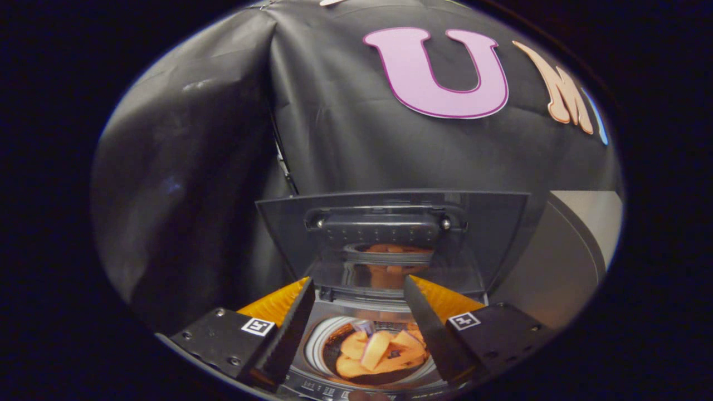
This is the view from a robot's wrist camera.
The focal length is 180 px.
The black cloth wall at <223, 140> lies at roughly 8.7 in from the camera.
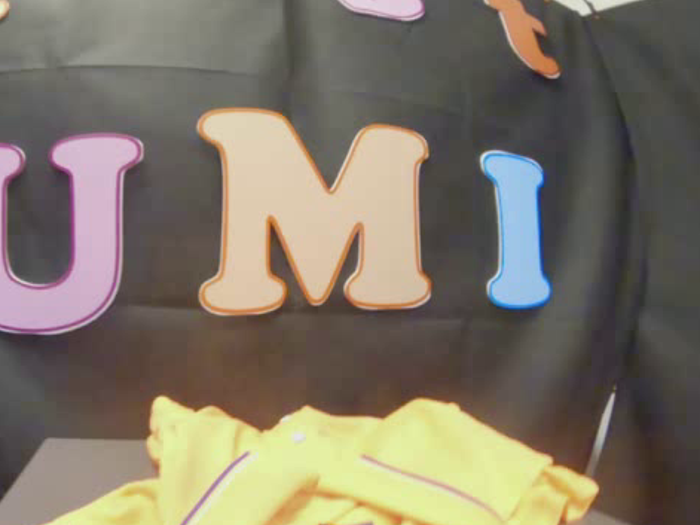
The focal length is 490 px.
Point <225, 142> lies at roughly 23.0 in from the camera.
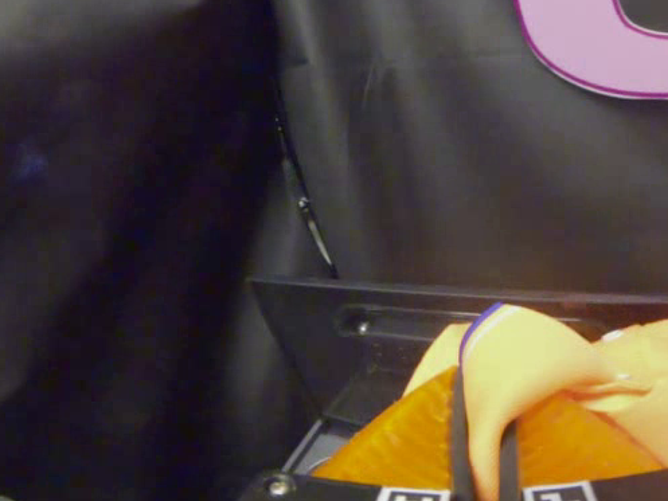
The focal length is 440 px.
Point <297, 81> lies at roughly 16.6 in from the camera.
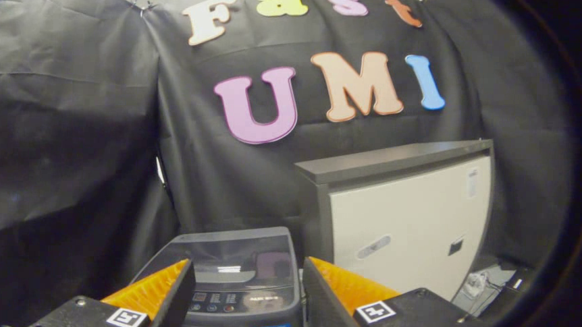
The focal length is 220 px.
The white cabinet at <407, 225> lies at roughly 13.4 in from the camera.
